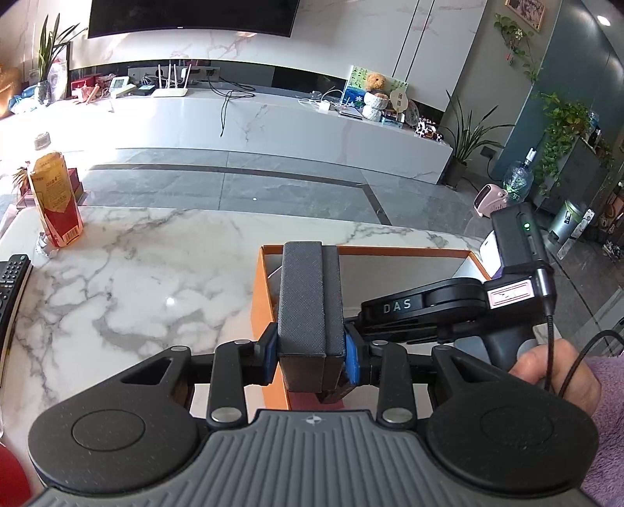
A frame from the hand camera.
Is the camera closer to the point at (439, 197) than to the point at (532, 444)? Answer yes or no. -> No
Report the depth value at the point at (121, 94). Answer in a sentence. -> The point at (121, 94) lies at roughly 107.7 centimetres from the camera.
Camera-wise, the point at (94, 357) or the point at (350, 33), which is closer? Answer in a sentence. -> Out of the point at (94, 357) and the point at (350, 33), closest to the camera is the point at (94, 357).
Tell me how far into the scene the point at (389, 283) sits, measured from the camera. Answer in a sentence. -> The estimated depth of the point at (389, 283) from the camera is 35.2 centimetres.
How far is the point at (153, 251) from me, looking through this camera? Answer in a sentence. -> The point at (153, 251) is at a depth of 36.1 centimetres.
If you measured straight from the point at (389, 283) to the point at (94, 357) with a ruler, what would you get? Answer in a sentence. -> Going straight from the point at (389, 283) to the point at (94, 357) covers 35.7 centimetres.
